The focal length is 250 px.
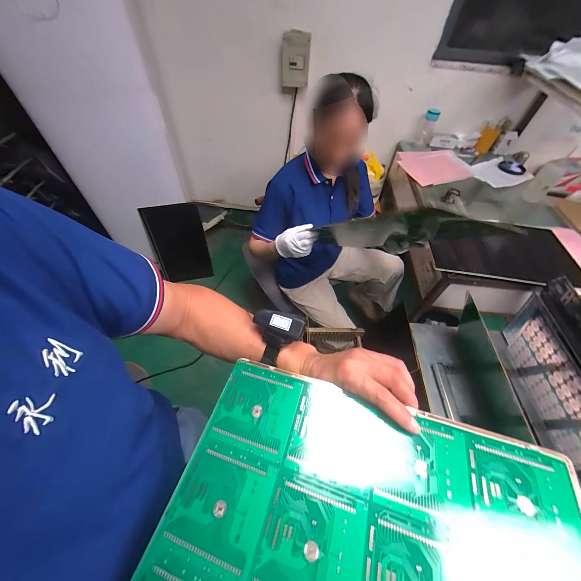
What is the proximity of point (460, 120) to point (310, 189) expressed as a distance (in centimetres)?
113.4

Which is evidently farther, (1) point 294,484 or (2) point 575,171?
(2) point 575,171

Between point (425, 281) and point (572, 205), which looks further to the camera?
point (572, 205)

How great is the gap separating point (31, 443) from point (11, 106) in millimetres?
1566

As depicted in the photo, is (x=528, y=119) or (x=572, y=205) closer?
(x=528, y=119)

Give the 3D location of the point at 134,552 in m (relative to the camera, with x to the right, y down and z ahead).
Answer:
(-0.142, 0.238, 0.226)

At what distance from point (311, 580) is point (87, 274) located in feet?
1.04

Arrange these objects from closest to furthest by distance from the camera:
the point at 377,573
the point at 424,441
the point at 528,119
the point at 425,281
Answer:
1. the point at 377,573
2. the point at 424,441
3. the point at 425,281
4. the point at 528,119

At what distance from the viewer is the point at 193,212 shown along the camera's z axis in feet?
4.74

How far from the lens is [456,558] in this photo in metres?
0.20

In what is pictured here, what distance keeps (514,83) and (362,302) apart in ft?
4.31

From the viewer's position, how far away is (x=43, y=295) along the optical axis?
18.8 centimetres

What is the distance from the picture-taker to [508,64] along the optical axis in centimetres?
120.8

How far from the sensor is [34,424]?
16.2 centimetres

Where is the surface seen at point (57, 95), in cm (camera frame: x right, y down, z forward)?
(-95.0, -79.6, 101.7)

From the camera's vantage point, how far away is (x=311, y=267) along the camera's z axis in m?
1.02

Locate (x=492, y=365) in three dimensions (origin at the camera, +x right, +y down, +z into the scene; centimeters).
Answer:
(71.8, 26.8, 88.6)

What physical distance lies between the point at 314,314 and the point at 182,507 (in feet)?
2.99

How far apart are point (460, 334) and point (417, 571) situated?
39.54 inches

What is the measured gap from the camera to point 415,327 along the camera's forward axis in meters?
1.06

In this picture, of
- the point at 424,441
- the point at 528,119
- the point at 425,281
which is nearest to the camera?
the point at 424,441

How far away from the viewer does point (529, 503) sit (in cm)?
21.5

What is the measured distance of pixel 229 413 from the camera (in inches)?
10.77
